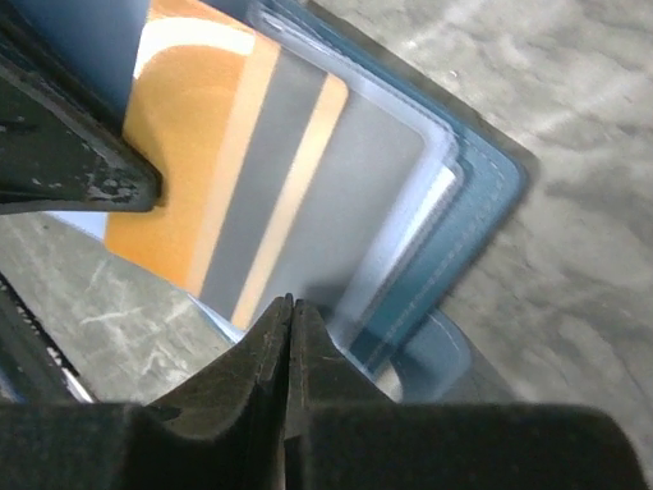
what is distance of the point at (275,123) to the camera
Options: 26 mm | 45 mm | 136 mm | 79 mm
136 mm
depth of the point at (331,293)
Options: 39 mm | 147 mm | 61 mm | 95 mm
147 mm
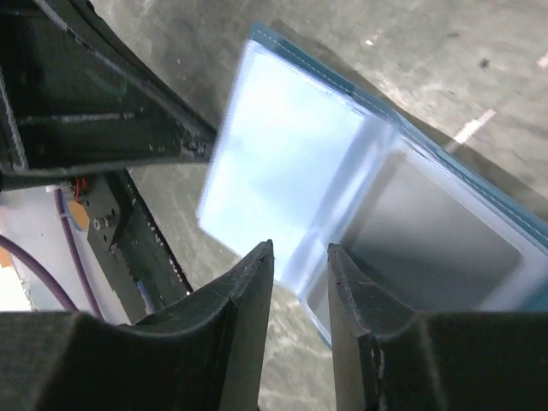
what is distance of the point at (339,115) to the camera
Options: 139 mm | 207 mm
139 mm
depth of the point at (151,32)
Options: 240 mm | 126 mm
240 mm
